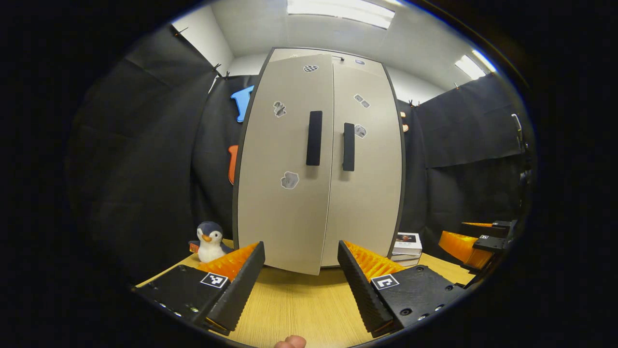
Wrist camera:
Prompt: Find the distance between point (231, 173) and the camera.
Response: 87.1 cm.

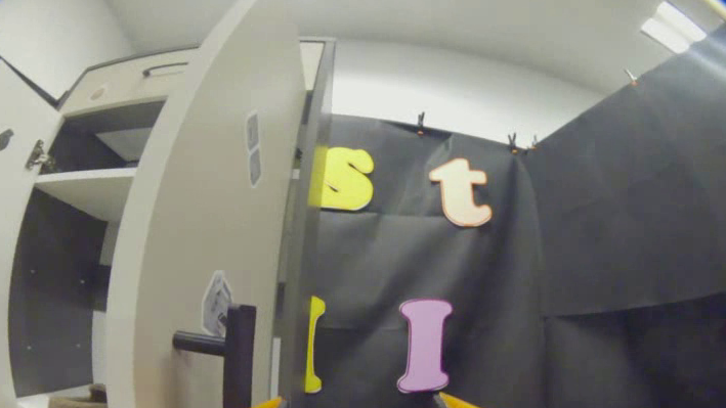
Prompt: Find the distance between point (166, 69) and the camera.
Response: 45.3 cm.

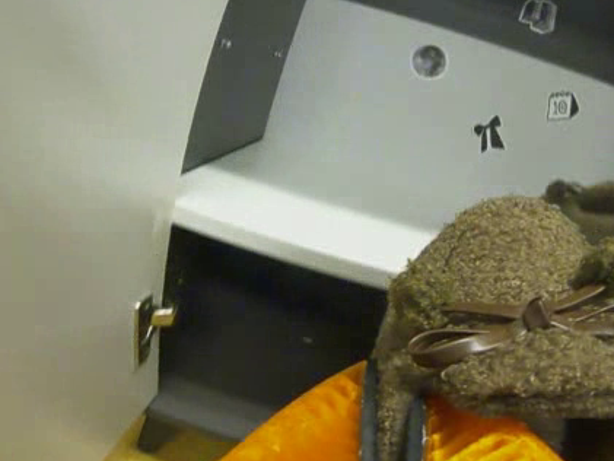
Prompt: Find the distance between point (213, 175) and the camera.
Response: 39.2 cm.

